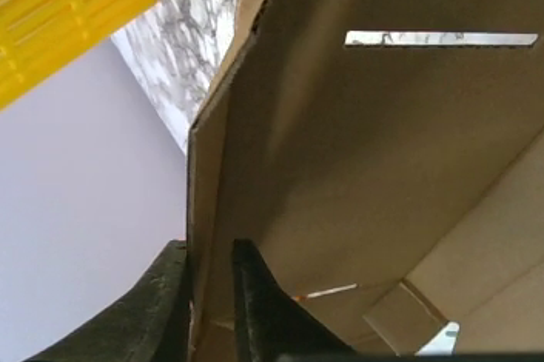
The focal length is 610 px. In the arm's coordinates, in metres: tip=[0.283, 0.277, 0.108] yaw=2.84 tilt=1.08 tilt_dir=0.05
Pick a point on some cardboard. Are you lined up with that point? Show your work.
Cardboard: pixel (537, 188)
Spot straight below the gripper: (283, 216)
Gap right in the image ~ 0.027 m
Gap up in the image ~ -0.002 m
Image right, in the arm's axes = (cos(yaw), sin(yaw)) = (cos(2.84), sin(2.84)) = (-0.955, 0.297)
Image up, in the arm's axes = (-sin(yaw), cos(yaw)) = (-0.297, -0.955)
Move = gap right * image right + gap up * image up = 0.027 * (-0.955, 0.297) + (-0.002) * (-0.297, -0.955) = (-0.025, 0.010) m
Goal = tip + move = (0.283, 0.277) + (-0.025, 0.010) = (0.258, 0.287) m
Length of the move = sqrt((-0.025)**2 + 0.010**2) = 0.027 m
Lined up (within 0.02 m)? 0.027 >= 0.02, so no
